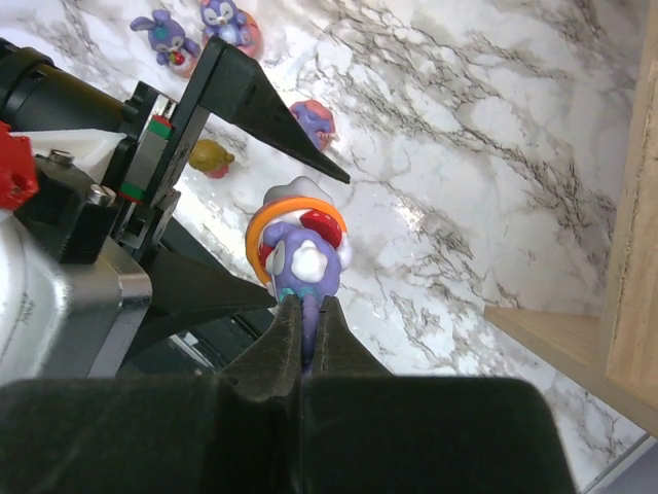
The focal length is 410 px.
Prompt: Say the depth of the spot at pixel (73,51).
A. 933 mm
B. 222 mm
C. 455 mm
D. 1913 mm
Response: C.

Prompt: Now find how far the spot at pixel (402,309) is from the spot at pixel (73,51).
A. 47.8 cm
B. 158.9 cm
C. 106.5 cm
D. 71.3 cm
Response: A.

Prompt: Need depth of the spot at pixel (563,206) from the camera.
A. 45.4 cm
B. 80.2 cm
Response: A.

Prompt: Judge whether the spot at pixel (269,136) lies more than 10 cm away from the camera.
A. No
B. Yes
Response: B.

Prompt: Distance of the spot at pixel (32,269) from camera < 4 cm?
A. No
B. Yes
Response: A.

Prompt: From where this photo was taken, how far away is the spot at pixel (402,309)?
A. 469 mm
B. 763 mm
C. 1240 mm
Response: A.

